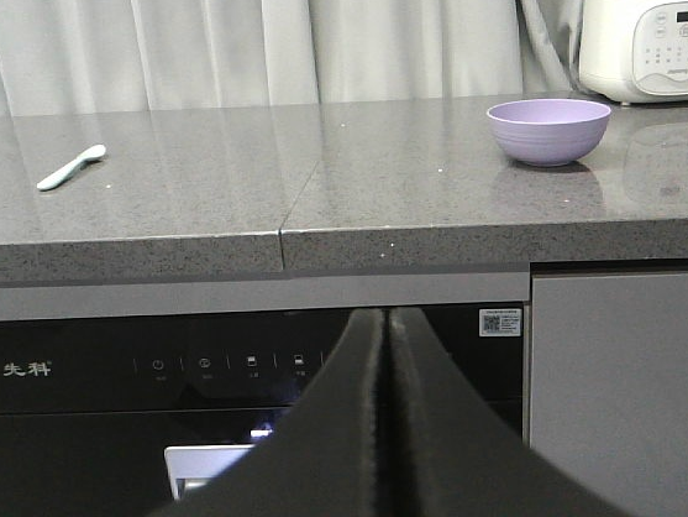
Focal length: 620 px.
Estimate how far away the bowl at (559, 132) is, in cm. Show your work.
True size: about 11.5 cm
Endpoints: (493, 132), (603, 132)
Size in pixels = 603 - 493 = 110 px
Depth = focal length * true size / size in pixels = 620 * 11.5 / 110 = 64.8 cm
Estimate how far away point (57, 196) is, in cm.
70.3
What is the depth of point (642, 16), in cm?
89.4
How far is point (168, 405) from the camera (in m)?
0.646
